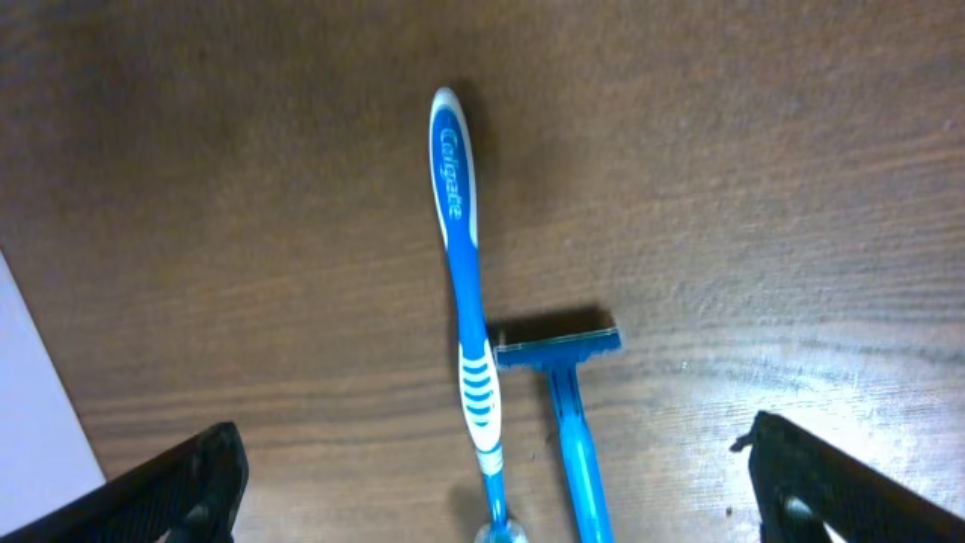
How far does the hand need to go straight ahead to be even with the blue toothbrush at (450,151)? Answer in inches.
About 3.1 in.
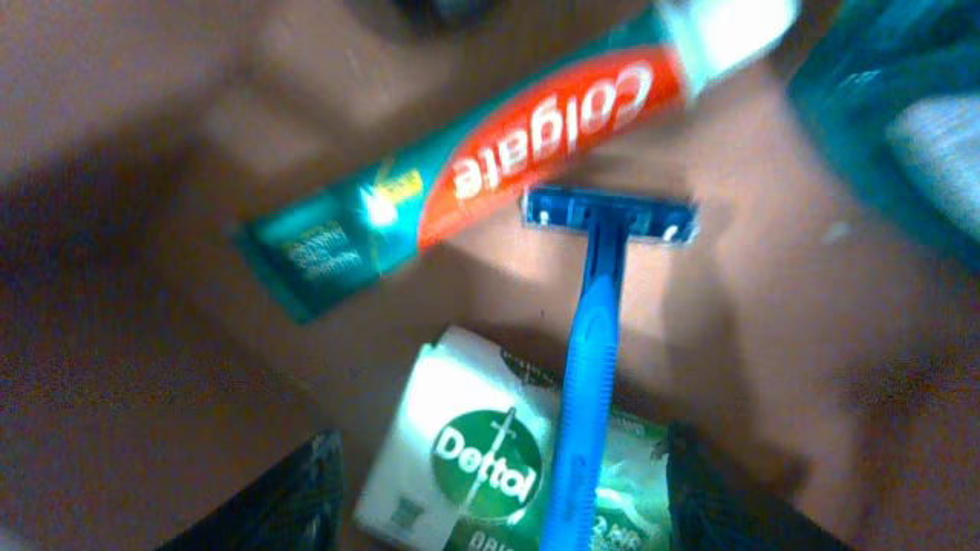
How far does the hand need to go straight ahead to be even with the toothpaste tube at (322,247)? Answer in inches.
About 2.0 in.
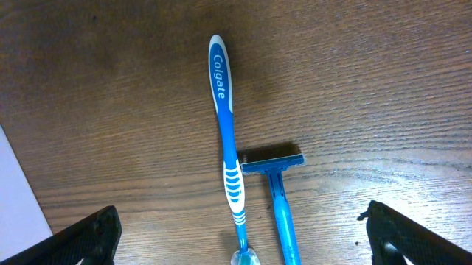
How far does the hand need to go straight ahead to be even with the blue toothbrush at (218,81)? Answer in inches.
About 2.9 in.
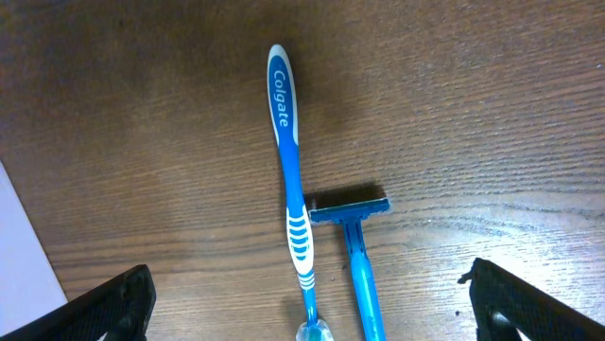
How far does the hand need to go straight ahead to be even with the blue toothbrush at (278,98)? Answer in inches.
About 2.9 in.
